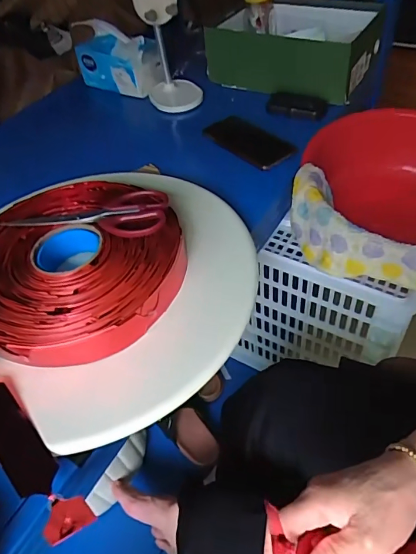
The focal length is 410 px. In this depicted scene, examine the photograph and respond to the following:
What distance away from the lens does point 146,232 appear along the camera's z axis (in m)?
0.470

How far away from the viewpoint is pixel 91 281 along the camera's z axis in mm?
446

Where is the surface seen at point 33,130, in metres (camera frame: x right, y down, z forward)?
(-0.451, -0.380, 1.084)

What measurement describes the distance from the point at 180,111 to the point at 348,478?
0.726 metres

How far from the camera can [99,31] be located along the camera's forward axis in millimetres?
860

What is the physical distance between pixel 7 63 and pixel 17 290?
107.5 centimetres

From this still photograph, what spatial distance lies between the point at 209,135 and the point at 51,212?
32.2cm

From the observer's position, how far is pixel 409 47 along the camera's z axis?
126.2cm

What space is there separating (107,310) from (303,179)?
1.121 feet

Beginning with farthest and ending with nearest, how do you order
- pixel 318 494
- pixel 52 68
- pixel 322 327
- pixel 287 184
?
pixel 52 68 → pixel 322 327 → pixel 287 184 → pixel 318 494

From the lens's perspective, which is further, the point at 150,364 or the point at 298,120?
the point at 298,120

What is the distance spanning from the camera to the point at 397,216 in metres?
0.670

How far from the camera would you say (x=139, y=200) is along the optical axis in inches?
20.36

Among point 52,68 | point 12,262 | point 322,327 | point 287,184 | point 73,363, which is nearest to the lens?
point 73,363

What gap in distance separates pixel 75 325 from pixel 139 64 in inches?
25.19

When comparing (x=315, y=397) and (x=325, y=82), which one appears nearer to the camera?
(x=315, y=397)

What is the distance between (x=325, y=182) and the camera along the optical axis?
61.6cm

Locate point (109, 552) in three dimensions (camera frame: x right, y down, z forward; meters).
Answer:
(-0.186, 0.525, 0.799)

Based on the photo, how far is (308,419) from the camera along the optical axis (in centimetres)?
48.9

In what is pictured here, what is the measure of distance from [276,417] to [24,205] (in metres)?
0.423

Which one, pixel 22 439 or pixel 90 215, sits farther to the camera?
pixel 90 215

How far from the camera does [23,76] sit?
48.94 inches

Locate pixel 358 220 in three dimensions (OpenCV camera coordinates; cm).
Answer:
(25.4, -9.4, 67.7)
